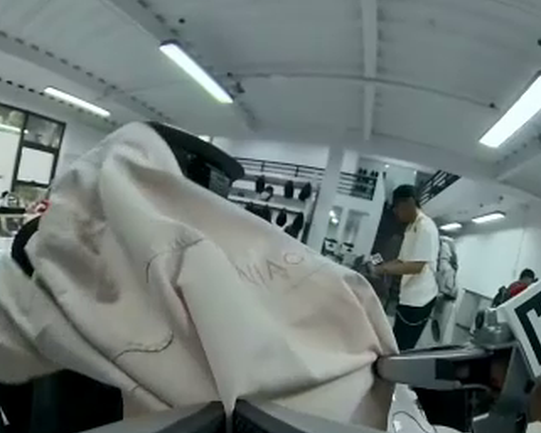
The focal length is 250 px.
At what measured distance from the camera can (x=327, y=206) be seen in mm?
4168

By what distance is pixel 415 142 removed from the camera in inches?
151.50

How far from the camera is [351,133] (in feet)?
13.480

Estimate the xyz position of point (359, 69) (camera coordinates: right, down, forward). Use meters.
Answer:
(0.962, -1.570, 2.620)

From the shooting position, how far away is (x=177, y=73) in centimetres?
329.8

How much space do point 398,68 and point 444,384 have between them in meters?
2.949

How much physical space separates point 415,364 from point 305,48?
2933 millimetres

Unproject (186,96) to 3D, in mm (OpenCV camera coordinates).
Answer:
(-1312, -2010, 3986)

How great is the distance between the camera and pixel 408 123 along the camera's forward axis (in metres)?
3.394

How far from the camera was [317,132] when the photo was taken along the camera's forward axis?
429.5 centimetres

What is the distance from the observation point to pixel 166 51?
7.253ft

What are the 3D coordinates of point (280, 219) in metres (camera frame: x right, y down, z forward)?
(0.148, 0.046, 3.759)

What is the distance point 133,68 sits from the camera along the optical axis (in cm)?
318.1

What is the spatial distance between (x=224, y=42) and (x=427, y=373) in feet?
10.481

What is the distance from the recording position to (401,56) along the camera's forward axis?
219.6 centimetres
